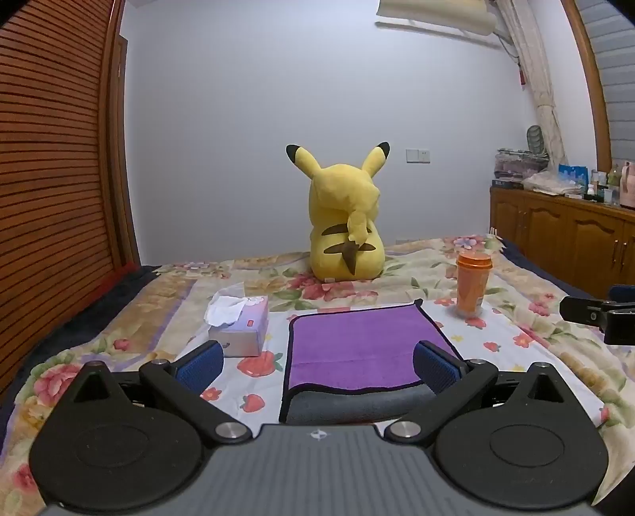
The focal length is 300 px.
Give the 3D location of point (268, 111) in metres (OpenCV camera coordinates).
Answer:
(-0.322, -1.012, 1.607)

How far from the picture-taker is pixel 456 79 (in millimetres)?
1574

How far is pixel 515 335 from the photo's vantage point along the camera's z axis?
0.492 metres

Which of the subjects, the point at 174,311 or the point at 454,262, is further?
the point at 454,262

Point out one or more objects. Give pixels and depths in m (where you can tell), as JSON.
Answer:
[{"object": "flowered bed cover", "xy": [397, 278], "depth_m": 0.877}, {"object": "wooden cabinet", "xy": [564, 234], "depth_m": 1.164}, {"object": "orange cup", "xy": [472, 284], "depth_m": 0.557}, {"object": "slatted wooden wardrobe", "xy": [52, 179]}, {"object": "tissue box", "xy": [242, 322], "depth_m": 0.505}, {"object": "towel", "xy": [357, 345], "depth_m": 0.516}]

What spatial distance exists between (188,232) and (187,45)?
1.336 meters

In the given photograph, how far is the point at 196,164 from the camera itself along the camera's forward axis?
1.671 metres

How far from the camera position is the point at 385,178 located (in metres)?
1.794

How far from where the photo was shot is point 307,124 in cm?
165.5

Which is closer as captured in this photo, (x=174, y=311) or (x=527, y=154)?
(x=174, y=311)

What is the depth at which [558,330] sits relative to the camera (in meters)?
0.483

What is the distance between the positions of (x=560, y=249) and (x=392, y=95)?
1381 millimetres

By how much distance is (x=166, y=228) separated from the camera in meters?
1.786

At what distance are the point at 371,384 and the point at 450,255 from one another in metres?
0.806

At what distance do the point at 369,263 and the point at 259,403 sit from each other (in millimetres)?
574

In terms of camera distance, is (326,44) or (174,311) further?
(326,44)

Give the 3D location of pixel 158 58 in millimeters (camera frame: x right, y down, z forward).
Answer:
(-1119, -1488, 1381)

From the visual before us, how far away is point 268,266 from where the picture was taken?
3.500ft
